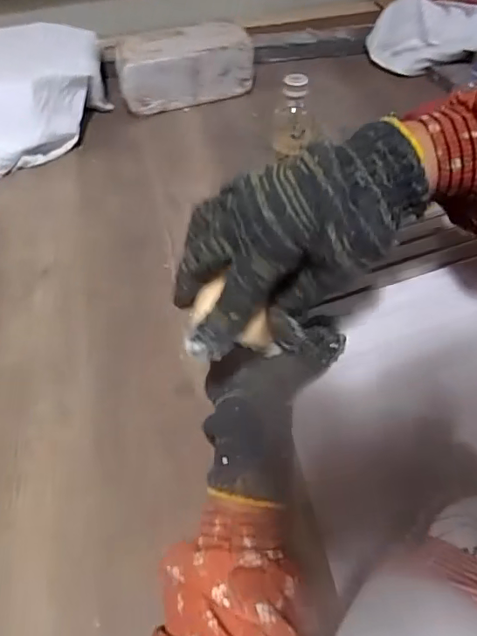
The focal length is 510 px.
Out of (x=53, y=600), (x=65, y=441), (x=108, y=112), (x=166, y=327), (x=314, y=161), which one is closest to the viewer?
(x=314, y=161)

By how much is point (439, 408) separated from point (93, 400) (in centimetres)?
33.9

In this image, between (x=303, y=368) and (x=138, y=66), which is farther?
(x=138, y=66)

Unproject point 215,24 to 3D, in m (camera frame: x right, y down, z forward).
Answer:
(-0.041, -0.524, 0.847)

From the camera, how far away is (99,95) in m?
0.835

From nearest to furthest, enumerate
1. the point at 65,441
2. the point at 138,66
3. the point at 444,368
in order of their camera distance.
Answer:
the point at 444,368
the point at 65,441
the point at 138,66

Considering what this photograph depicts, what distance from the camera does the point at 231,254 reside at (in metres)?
0.286

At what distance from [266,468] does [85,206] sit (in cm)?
47.8

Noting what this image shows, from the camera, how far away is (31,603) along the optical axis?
1.466 ft

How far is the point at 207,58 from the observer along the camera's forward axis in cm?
82.4

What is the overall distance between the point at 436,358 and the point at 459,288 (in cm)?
5.2

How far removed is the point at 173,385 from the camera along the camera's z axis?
1.783ft

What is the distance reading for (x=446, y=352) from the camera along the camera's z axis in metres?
0.369

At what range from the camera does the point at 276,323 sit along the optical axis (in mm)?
304

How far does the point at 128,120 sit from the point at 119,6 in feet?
1.385

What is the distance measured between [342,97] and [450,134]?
79.6 centimetres

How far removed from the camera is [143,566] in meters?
0.443

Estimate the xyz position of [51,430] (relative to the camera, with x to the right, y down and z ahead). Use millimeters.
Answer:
(-183, 107, 517)

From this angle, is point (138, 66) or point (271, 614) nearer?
point (271, 614)

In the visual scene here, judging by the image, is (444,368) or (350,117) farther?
(350,117)

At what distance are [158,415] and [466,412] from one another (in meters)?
0.281

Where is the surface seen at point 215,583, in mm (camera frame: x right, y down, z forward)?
(-13, 143, 302)

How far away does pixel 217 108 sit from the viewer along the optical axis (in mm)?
883
